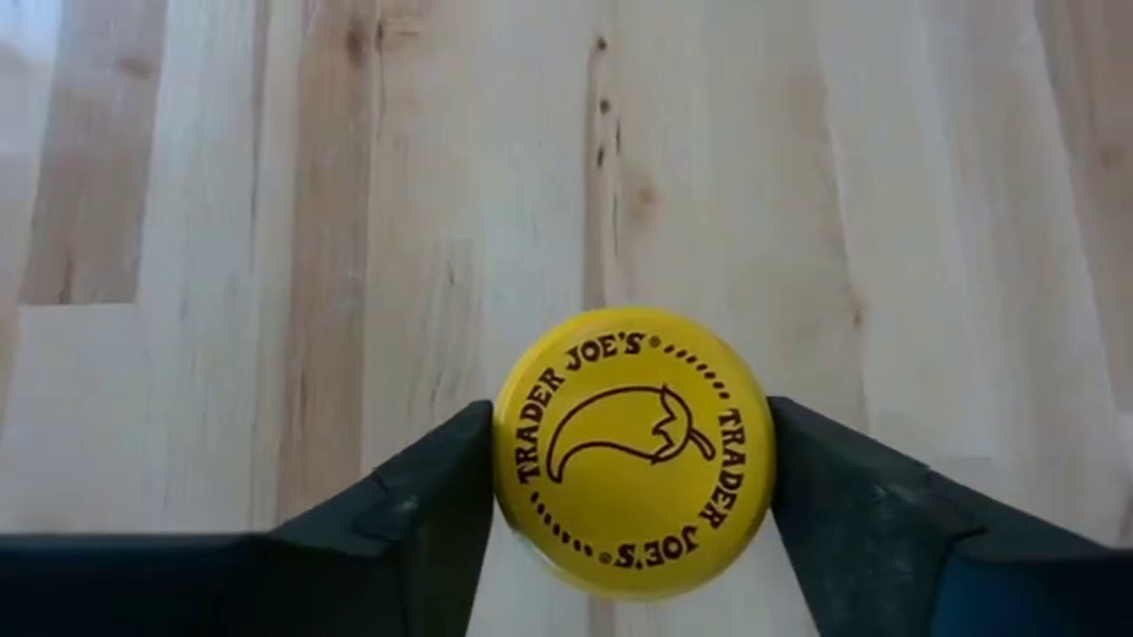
width of the yellow lid	45 millimetres.
distance camera to the yellow lid	93 millimetres.
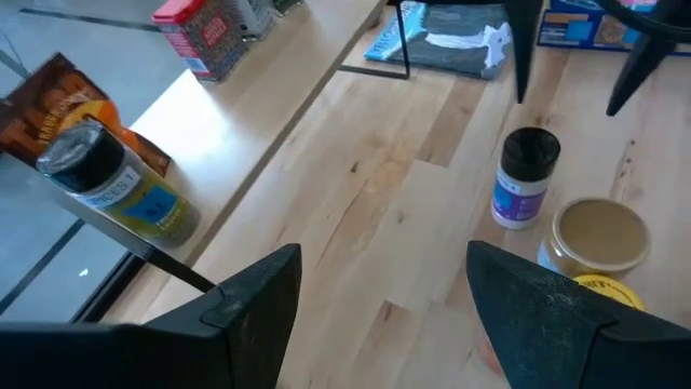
width of the dark-lidded jar seen at <87, 162>	42 millimetres.
distance camera to the dark-lidded jar seen at <87, 162>	205 millimetres.
